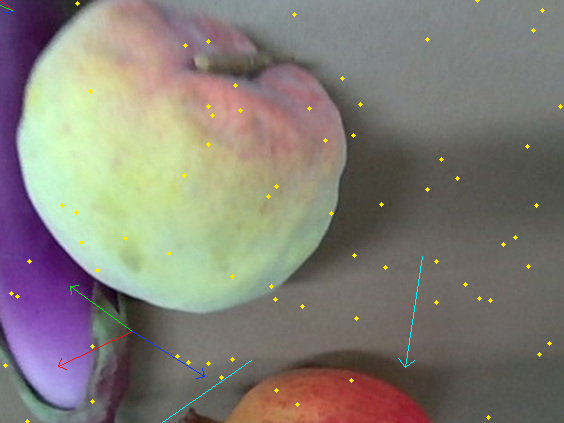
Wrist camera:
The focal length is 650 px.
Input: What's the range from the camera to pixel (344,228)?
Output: Depth: 20.8 cm.
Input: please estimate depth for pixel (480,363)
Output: It's 21.0 cm away.
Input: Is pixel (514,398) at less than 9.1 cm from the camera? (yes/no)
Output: no
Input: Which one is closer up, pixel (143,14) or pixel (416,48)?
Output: That would be pixel (143,14).
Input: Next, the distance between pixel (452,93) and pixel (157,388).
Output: That's roughly 14.1 cm.
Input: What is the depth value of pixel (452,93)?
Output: 19.4 cm.
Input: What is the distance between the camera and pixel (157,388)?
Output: I'd say 23.2 cm.
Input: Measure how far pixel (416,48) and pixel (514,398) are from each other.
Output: It's about 11.9 cm.
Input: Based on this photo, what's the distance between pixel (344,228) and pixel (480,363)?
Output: Somewhere around 6.5 cm.
